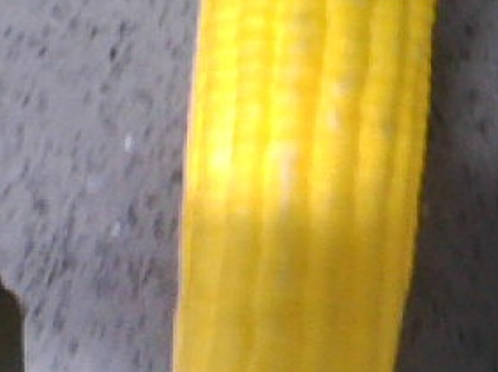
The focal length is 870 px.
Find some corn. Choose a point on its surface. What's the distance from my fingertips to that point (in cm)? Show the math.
Where the fingertips would meet: at (310, 328), depth ≈ 11.7 cm
Corn: at (311, 92), depth ≈ 16.0 cm
Ahead = object depth − fingertip depth = 16.0 − 11.7 = 4.3 cm
Right of the fingertips ≈ 0.1 cm
Down from the fingertips ≈ -3.2 cm
Straight-line distance = √(ahead² + right² + down²) = √(4.3² + 0.1² + (-3.2)²) = 5.4 cm
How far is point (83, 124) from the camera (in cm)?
20.5
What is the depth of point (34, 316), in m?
0.20
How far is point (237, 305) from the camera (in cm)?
15.7
